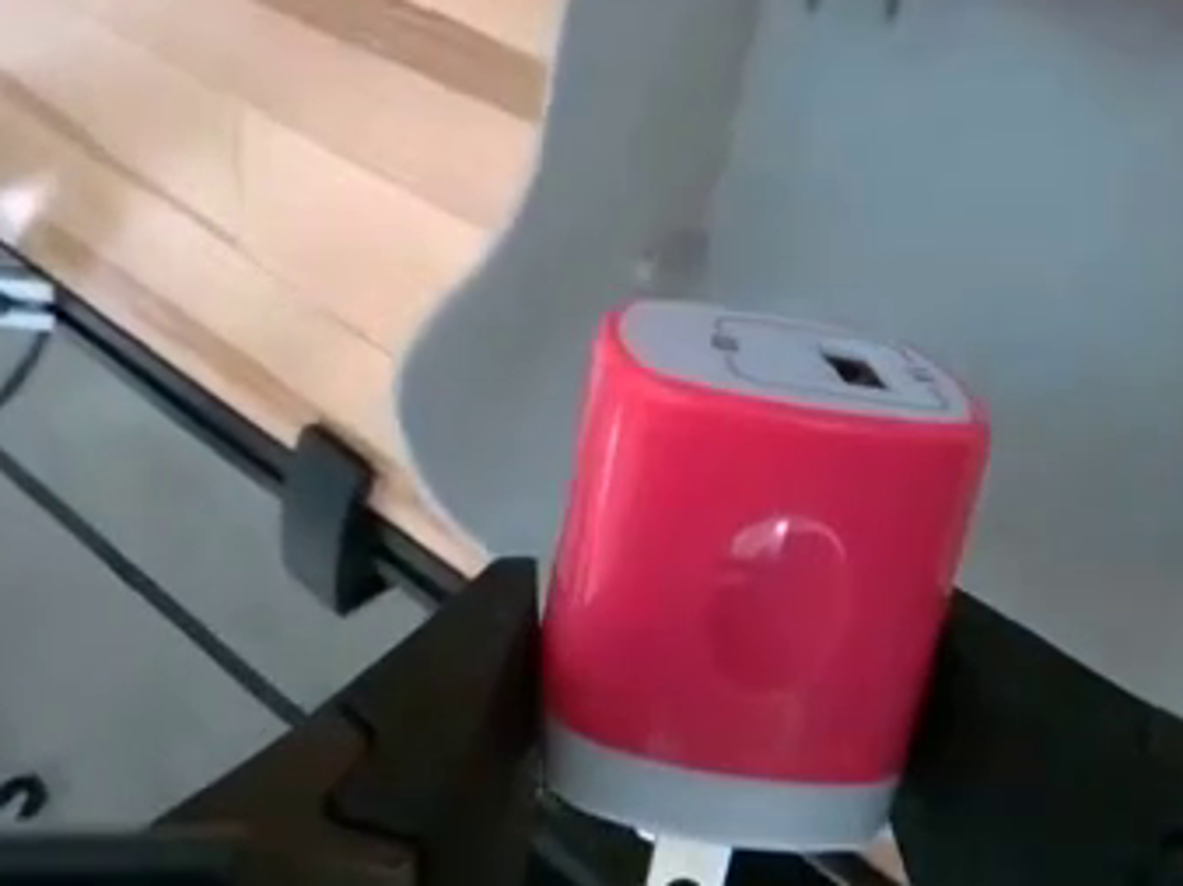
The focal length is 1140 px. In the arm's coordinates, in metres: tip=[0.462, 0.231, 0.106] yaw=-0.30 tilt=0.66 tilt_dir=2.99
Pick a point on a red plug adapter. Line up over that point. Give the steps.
Red plug adapter: at (754, 576)
Going straight down, the gripper lands at: (1068, 306)
Gap right in the image ≈ 0.015 m (measured parallel to the ground, though from here the point appears left of the landing spot)
Gap up in the image ≈ 0.020 m (measured parallel to the ground, though from here the point appears below the landing spot)
Image right, in the arm's axes = (cos(yaw), sin(yaw)) = (cos(-0.30), sin(-0.30)) = (0.955, -0.296)
Image up, in the arm's axes = (-sin(yaw), cos(yaw)) = (0.296, 0.955)
Move = gap right × image right + gap up × image up = 0.015 × (0.955, -0.296) + 0.020 × (0.296, 0.955) = (0.020, 0.015) m
Goal = tip + move = (0.462, 0.231) + (0.020, 0.015) = (0.482, 0.246) m
Distance to move = √(0.020² + 0.015²) = 0.025 m
Lined up before moving (within 0.02 m)? 0.025 ≥ 0.02, so no
